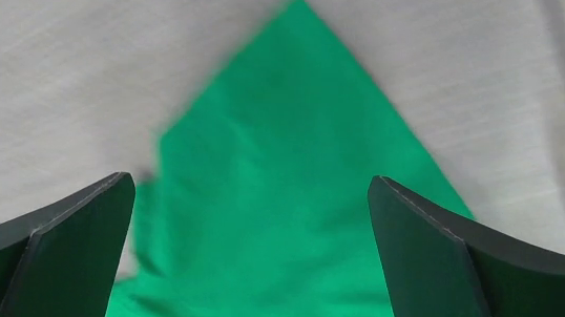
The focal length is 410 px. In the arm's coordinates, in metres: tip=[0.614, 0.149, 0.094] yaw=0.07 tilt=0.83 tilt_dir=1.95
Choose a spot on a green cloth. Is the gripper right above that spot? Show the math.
Green cloth: pixel (257, 291)
Where the gripper would land: (293, 159)
Error right in the picture ≈ -0.019 m
Error up in the picture ≈ -0.076 m
Picture right, in the arm's axes = (cos(yaw), sin(yaw)) = (cos(0.07), sin(0.07)) = (0.998, 0.070)
Picture up, in the arm's axes = (-sin(yaw), cos(yaw)) = (-0.070, 0.998)
Move = error right × picture right + error up × picture up = -0.019 × (0.998, 0.070) + (-0.076) × (-0.070, 0.998) = (-0.014, -0.077) m
Goal = tip + move = (0.614, 0.149) + (-0.014, -0.077) = (0.600, 0.072) m
Length of the move = √((-0.014)² + (-0.077)²) = 0.078 m
Lined up (within 0.02 m)? 0.078 ≥ 0.02, so no
